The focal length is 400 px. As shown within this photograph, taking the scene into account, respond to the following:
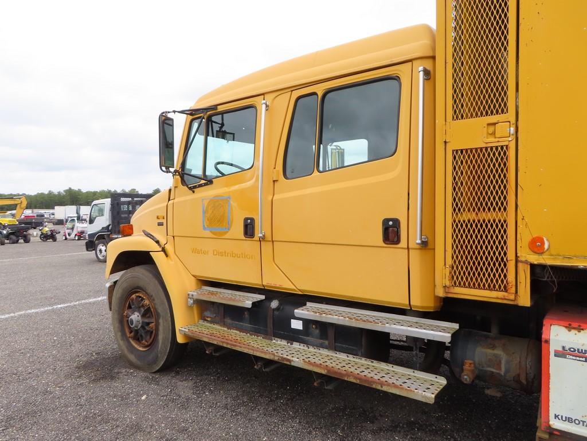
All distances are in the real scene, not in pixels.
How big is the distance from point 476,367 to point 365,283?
0.87 meters

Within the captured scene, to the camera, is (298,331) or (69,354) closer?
(298,331)

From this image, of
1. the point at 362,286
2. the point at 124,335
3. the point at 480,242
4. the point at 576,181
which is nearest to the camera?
the point at 576,181

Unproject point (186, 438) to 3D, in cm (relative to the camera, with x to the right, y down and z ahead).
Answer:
(-80, 163, 300)

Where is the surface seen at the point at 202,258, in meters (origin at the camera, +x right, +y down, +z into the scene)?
(-0.89, 0.37, 3.91)

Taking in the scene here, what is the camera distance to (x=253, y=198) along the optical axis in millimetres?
3445

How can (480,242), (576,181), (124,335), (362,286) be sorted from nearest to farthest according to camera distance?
(576,181) → (480,242) → (362,286) → (124,335)

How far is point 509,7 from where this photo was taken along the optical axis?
6.99ft

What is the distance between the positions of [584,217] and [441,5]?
1.44 meters

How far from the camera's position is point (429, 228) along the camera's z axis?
2545 mm

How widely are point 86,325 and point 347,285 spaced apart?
4848mm

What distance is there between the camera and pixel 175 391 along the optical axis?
150 inches

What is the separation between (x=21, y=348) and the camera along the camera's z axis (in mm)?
5113

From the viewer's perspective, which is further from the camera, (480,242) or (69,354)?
(69,354)

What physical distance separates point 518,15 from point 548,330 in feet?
5.46

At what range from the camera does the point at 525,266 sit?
2133 millimetres

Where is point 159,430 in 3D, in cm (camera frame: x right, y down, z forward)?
(-105, 163, 312)

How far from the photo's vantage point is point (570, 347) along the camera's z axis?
2.01m

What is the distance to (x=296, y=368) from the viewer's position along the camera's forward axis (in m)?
4.25

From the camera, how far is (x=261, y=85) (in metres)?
3.53

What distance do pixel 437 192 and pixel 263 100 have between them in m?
1.79

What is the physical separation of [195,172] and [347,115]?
175 cm

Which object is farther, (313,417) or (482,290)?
(313,417)
